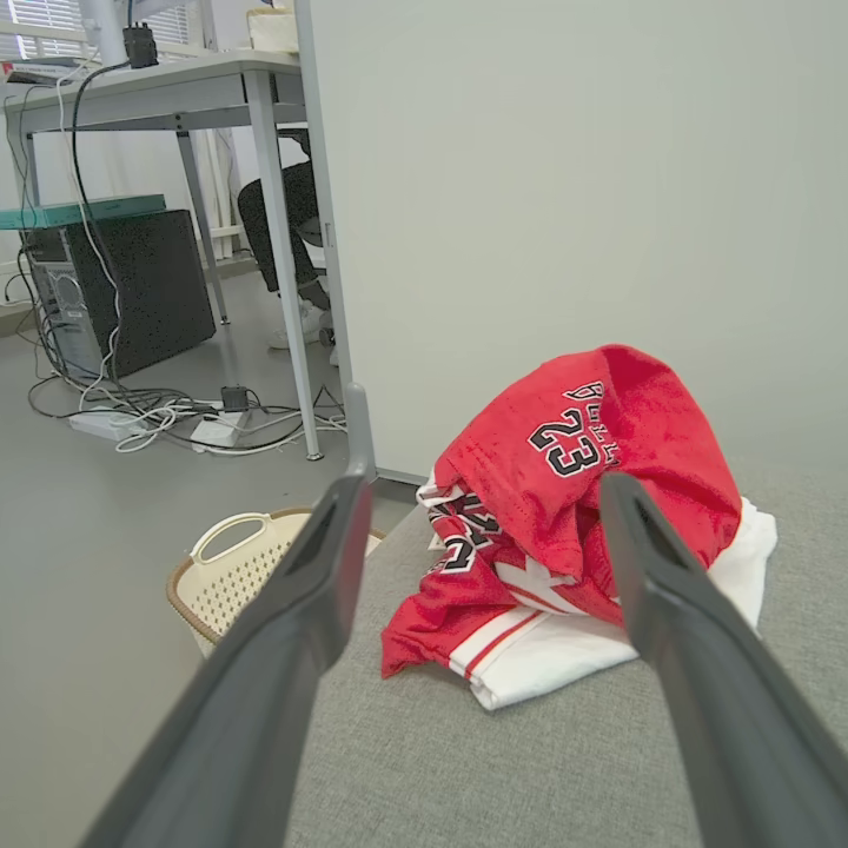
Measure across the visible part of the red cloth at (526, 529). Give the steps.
True size ≈ 21.1 cm
Endpoints: (394, 616), (702, 415)
Apparent size = √((702 - 394)² + (616 - 415)²) = 368 px
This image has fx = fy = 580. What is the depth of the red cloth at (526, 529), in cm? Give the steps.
Depth = focal length · true size / apparent size = 580 · 21.1 / 368 = 33.3 cm
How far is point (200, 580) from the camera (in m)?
0.76
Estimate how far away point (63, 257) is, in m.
1.65
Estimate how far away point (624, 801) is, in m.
0.23
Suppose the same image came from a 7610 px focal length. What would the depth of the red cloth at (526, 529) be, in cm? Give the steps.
Depth = focal length · true size / apparent size = 7610 · 21.1 / 368 = 436.3 cm
